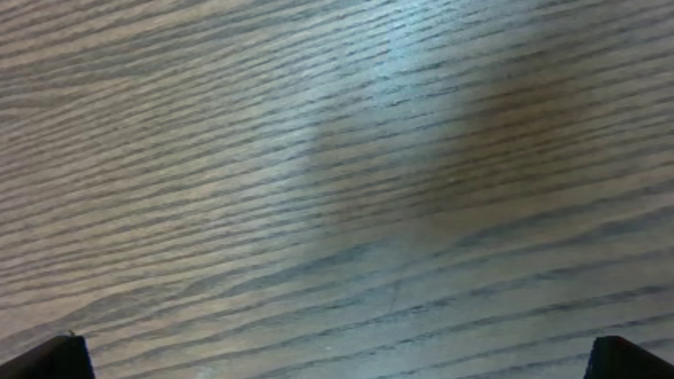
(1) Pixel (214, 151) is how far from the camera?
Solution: 19.0 cm from the camera.
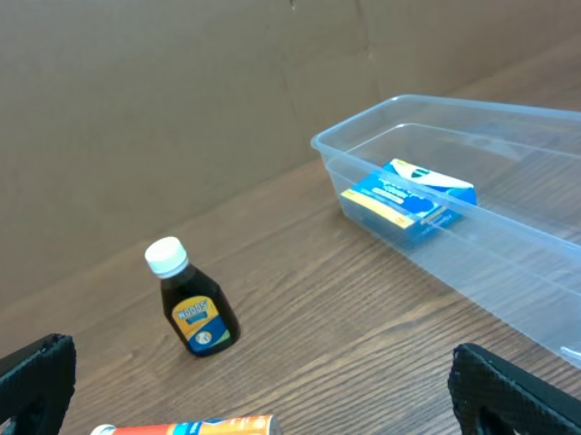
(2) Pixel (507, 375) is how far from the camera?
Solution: 7.8 cm from the camera.
